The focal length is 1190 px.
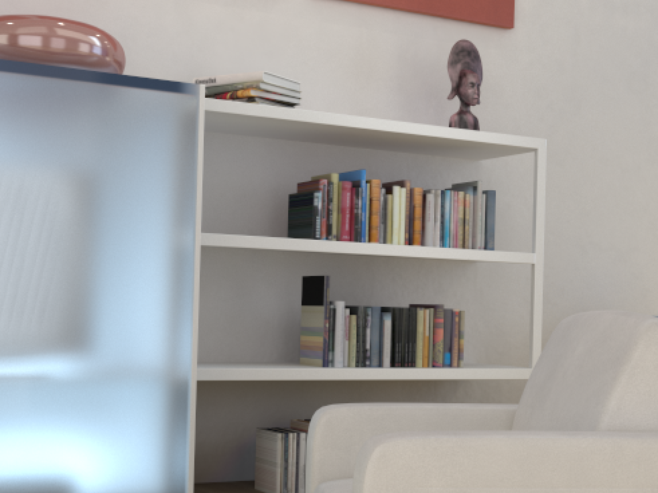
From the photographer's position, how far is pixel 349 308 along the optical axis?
14.8ft

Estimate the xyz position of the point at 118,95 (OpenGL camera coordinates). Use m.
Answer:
(-0.65, 0.47, -3.73)

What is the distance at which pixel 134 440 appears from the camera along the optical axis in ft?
12.2

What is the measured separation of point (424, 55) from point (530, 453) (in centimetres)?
283

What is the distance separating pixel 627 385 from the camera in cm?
276

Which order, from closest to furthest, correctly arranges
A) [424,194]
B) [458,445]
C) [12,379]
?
[458,445] < [12,379] < [424,194]

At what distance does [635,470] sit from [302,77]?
2.62 metres

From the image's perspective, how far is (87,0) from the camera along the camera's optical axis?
14.4 ft

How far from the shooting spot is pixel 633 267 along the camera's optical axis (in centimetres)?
563

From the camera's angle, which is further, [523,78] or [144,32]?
[523,78]

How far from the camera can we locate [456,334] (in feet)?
15.3

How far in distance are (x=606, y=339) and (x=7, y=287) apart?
1759mm

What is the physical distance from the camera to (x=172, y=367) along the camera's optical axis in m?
3.78

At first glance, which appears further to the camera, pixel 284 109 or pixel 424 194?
pixel 424 194

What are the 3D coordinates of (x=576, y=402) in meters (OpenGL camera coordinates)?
(0.61, -0.38, -2.90)

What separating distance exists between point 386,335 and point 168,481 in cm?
110

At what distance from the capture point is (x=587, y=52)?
18.1 feet

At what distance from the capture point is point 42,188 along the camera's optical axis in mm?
3605

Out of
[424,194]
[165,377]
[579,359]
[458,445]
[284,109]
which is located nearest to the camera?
[458,445]

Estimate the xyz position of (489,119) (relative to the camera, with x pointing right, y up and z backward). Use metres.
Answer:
(0.71, 0.56, -5.25)

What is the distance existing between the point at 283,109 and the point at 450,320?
42.6 inches

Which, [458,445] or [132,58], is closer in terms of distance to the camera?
[458,445]

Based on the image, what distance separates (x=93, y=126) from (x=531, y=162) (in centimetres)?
234
